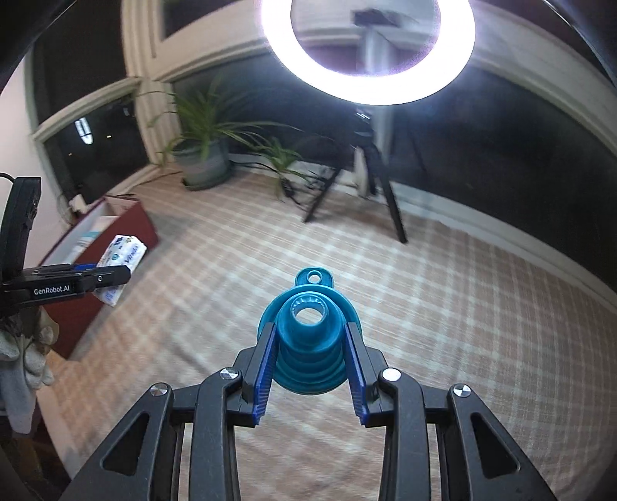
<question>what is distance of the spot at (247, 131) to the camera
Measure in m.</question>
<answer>0.456</answer>
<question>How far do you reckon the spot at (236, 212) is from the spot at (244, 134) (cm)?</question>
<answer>18.0</answer>
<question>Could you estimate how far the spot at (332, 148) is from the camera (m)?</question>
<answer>0.473</answer>
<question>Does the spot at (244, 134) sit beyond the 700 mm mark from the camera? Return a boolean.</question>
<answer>False</answer>
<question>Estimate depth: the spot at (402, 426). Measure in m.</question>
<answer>0.050</answer>
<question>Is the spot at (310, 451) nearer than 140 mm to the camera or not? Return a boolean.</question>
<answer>False</answer>
